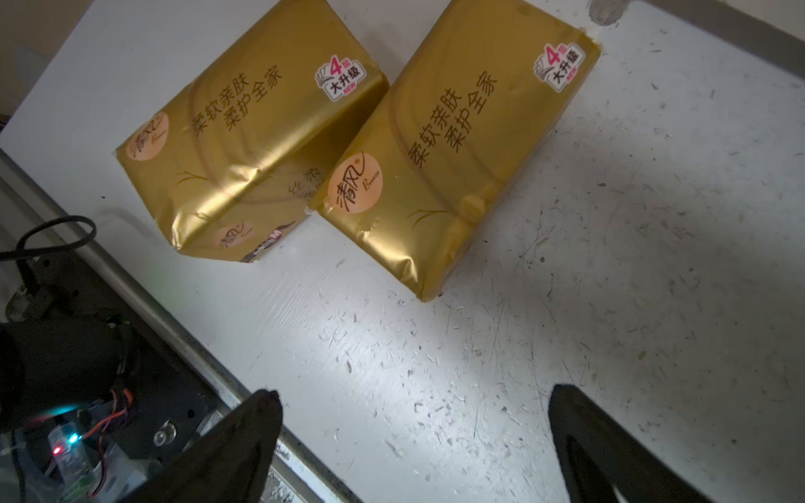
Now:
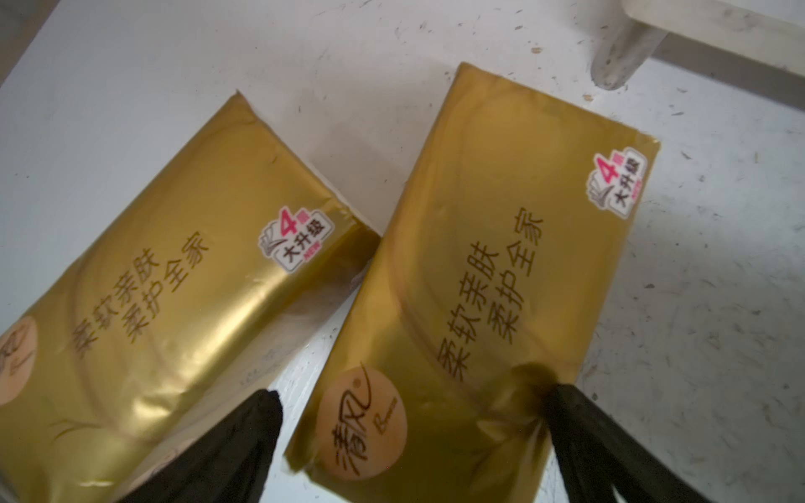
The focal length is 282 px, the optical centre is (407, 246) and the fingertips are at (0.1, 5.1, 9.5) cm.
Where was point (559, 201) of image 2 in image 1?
[512, 71]
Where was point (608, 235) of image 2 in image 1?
[542, 100]
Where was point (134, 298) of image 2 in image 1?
[232, 103]
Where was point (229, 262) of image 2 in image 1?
[294, 88]
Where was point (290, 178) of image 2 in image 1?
[339, 38]
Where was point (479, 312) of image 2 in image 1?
[440, 130]
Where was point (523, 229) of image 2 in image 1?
[482, 84]
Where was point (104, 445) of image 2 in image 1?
[208, 192]
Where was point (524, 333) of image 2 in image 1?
[467, 147]
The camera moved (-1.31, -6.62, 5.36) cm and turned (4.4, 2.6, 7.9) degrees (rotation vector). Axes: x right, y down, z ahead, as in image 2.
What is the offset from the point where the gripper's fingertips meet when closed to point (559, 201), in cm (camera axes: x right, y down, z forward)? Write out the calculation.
Same point in image 1: (512, 71)
Lens distortion: small, but non-square pixels can throw off triangulation
Depth by eye: about 10.2 cm
Right of the camera = (x - centre x) * depth / focal length = (559 - 407) * 10.2 / 282 = 5.5 cm
Down from the camera = (y - centre y) * depth / focal length = (201 - 246) * 10.2 / 282 = -1.6 cm
From the fingertips = (right, down, depth) - fingertips = (5.5, -1.6, 10.2) - (0.1, 5.1, 9.5) = (5.4, -6.7, 0.7) cm
Between the fingers? no
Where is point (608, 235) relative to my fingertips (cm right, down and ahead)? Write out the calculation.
Same point in image 1: (542, 100)
Lens distortion: small, but non-square pixels can throw off triangulation
Depth by eye: about 10.0 cm
Right of the camera = (x - centre x) * depth / focal length = (608 - 407) * 10.0 / 282 = 7.1 cm
Down from the camera = (y - centre y) * depth / focal length = (235 - 246) * 10.0 / 282 = -0.4 cm
From the fingertips = (right, down, depth) - fingertips = (7.1, -0.4, 10.0) - (0.1, 5.1, 9.5) = (7.0, -5.5, 0.5) cm
Between the fingers? no
